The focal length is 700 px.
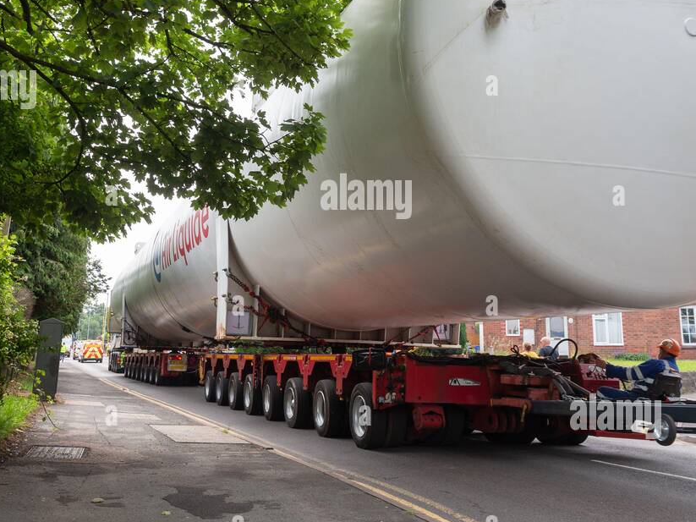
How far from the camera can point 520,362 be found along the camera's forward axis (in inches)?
312

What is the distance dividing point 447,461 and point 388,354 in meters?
1.48

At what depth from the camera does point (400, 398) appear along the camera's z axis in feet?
26.0

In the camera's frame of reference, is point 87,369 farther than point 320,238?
Yes

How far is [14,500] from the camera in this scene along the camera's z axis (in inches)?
219

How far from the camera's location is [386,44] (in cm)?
558

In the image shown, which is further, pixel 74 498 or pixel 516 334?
pixel 516 334

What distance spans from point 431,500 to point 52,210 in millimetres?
4512

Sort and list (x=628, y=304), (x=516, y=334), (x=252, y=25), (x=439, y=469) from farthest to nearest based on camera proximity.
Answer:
(x=516, y=334)
(x=439, y=469)
(x=252, y=25)
(x=628, y=304)

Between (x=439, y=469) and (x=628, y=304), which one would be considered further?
(x=439, y=469)

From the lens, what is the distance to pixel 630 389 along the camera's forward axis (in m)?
6.27

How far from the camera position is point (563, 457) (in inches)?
332

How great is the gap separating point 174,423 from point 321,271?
503 centimetres

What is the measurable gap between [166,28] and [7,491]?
13.4ft

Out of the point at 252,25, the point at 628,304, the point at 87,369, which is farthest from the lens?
the point at 87,369

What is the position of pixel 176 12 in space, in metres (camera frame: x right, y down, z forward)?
(-1.45, -2.10, 5.87)

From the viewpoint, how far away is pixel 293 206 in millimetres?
7986

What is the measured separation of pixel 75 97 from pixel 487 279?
454 cm

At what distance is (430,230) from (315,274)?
116 inches

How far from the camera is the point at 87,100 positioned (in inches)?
265

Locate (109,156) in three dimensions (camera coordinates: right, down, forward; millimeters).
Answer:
(-2285, -1001, 6742)

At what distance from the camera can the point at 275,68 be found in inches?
244

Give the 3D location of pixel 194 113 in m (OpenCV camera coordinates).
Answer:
(-1.46, -1.41, 6.70)
